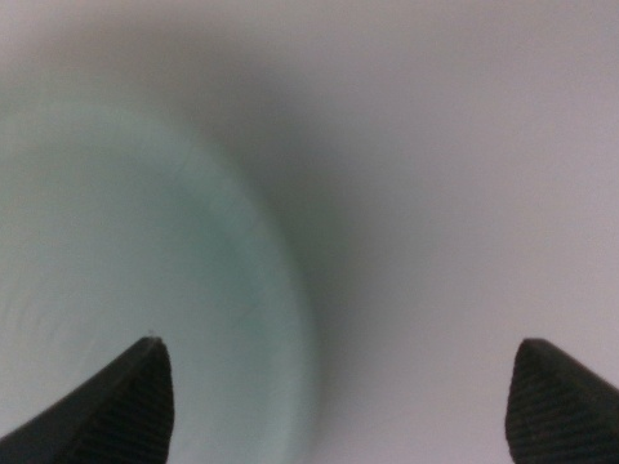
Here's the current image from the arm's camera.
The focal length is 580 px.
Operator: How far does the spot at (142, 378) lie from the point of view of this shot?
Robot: The camera is 102 mm from the spot at (142, 378).
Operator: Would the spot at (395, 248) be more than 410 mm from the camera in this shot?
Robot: nope
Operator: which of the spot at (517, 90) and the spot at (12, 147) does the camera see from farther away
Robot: The spot at (12, 147), it's more distant.
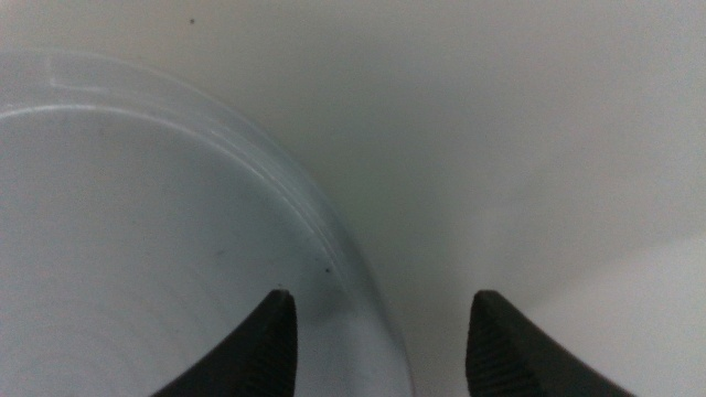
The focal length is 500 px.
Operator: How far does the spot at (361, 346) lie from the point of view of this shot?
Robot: The camera is 145 mm from the spot at (361, 346).
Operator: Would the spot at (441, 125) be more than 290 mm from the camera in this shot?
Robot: nope
